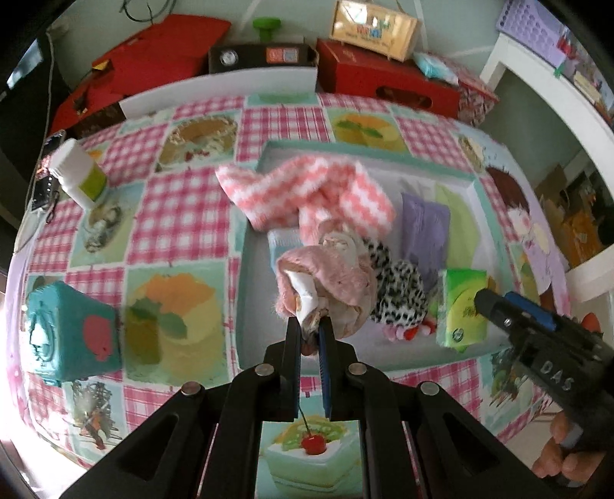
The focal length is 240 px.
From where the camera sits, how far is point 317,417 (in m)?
0.167

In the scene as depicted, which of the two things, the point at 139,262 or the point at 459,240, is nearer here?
the point at 139,262

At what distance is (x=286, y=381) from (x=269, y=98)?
1.298ft

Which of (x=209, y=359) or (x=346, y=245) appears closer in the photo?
(x=346, y=245)

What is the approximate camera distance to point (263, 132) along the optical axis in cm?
28.3

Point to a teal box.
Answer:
(73, 334)

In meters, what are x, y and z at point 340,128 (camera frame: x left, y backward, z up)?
(-0.050, -0.297, 0.196)

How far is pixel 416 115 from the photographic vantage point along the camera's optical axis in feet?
1.116

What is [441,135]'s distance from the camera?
1.070 feet

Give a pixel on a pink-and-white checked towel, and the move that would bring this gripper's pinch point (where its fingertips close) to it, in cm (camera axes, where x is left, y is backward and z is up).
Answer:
(307, 184), offset (-0.2, -6.2, 10.2)

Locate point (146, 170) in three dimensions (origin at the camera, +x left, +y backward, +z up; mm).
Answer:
(219, -250, 129)

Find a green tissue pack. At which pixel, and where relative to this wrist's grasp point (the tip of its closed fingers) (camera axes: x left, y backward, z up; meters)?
(461, 303), offset (-0.123, -0.026, 0.003)

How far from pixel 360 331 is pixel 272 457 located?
5.44 inches

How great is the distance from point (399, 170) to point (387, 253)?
0.532 ft

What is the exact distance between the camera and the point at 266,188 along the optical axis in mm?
180

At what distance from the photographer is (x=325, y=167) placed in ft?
0.614

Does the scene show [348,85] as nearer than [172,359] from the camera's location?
No

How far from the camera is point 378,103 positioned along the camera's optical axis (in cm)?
33.9

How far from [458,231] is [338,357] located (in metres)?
0.236

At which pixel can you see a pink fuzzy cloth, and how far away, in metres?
(338, 284), 0.116 metres

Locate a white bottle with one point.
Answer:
(77, 173)

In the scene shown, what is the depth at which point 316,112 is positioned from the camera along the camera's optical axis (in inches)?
12.06

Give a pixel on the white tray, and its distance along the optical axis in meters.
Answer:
[246, 269], 0.192 meters
